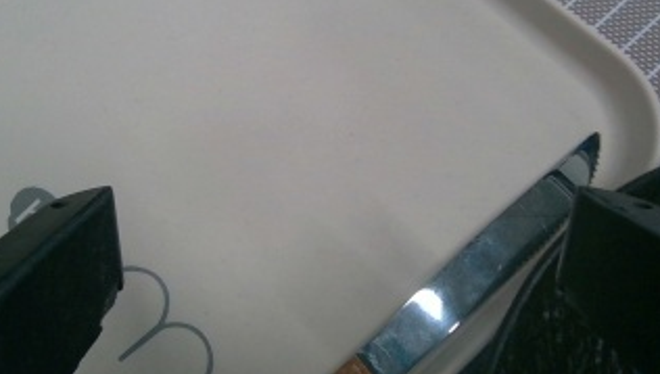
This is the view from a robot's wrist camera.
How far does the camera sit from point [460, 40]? 16.8 centimeters
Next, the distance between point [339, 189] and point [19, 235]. 9.8 centimeters
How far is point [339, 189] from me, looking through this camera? 15.1 centimeters
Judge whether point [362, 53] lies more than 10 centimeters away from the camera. yes
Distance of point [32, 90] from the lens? 15.6 centimeters
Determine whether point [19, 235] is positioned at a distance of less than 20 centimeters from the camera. yes
